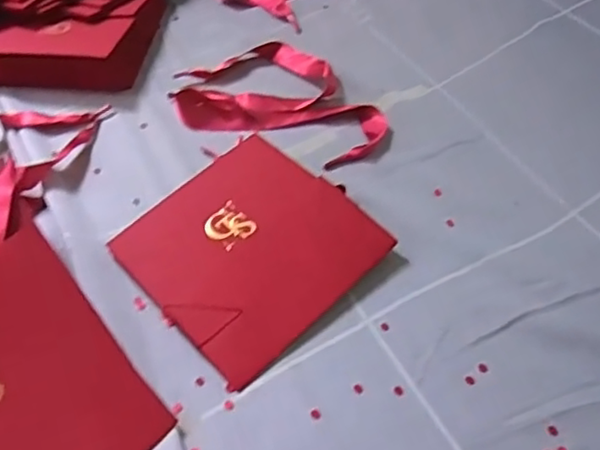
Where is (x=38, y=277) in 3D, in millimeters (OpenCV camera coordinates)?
(-152, 30, 356)

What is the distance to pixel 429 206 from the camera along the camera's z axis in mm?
446

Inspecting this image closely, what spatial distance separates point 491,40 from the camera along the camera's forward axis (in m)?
0.567

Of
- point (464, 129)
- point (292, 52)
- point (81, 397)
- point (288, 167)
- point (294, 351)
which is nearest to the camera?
point (81, 397)

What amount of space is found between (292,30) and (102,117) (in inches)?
7.75

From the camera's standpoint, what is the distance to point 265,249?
41.1cm

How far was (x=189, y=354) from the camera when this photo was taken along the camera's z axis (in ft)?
1.234

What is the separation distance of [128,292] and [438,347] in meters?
0.196

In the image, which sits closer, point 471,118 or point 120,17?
point 471,118

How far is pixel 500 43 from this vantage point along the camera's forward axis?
560 millimetres

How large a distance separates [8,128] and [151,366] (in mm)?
260

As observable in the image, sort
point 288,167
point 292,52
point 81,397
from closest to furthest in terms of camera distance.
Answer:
point 81,397 → point 288,167 → point 292,52

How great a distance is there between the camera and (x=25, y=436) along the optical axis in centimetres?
32.2

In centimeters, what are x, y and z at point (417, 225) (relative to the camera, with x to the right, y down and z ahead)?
(8.0, -0.1, 43.8)

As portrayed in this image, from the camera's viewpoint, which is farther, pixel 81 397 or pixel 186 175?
pixel 186 175

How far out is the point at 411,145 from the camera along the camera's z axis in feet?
1.585

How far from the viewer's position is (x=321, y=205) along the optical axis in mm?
424

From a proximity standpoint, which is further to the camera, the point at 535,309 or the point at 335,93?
the point at 335,93

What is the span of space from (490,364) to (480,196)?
0.131m

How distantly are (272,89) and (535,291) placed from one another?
266 mm

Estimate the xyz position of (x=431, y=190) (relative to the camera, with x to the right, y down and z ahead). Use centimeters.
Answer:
(9.3, -2.6, 45.4)

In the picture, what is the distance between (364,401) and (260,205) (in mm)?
145

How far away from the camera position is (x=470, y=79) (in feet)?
1.745
